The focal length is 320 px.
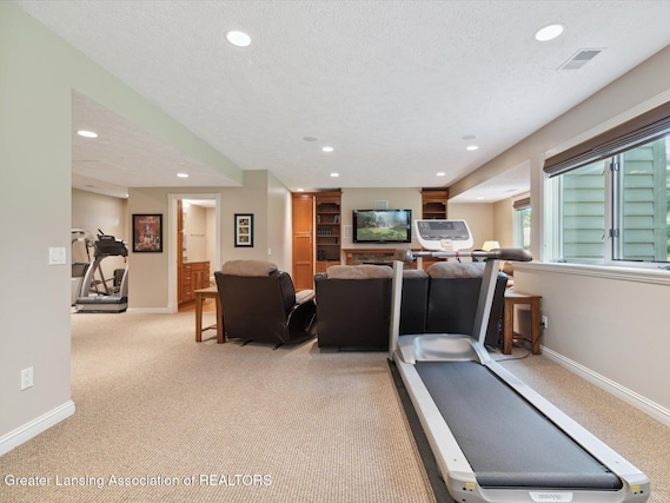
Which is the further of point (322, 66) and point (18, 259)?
point (322, 66)

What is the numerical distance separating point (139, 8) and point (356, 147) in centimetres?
284

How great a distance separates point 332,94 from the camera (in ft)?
9.17

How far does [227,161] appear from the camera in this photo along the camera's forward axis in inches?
193

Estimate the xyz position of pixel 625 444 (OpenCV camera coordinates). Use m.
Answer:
(1.67, 1.10, 1.76)

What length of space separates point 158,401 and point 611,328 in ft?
11.5

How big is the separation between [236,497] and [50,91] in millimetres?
2564

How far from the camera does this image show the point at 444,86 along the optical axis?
103 inches

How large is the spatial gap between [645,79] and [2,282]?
425 centimetres

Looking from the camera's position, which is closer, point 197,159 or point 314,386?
point 314,386

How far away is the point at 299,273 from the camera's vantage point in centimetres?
774

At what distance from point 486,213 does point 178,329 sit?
6.92 m

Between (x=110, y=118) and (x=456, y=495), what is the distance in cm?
350

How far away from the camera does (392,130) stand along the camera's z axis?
362 centimetres

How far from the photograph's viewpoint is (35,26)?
1946 mm

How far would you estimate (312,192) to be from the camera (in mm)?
7562

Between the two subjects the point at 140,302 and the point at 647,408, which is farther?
the point at 140,302

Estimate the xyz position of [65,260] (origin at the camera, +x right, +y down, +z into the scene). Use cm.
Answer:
(-176, 6, 212)

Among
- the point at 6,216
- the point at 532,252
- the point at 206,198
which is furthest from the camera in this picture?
the point at 206,198

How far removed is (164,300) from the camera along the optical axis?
5745 mm

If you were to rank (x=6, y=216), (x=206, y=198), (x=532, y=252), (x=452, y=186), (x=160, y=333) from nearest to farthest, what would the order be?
(x=6, y=216), (x=532, y=252), (x=160, y=333), (x=206, y=198), (x=452, y=186)

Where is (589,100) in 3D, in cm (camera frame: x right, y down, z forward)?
(225, -133, 273)

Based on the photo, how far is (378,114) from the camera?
3211mm
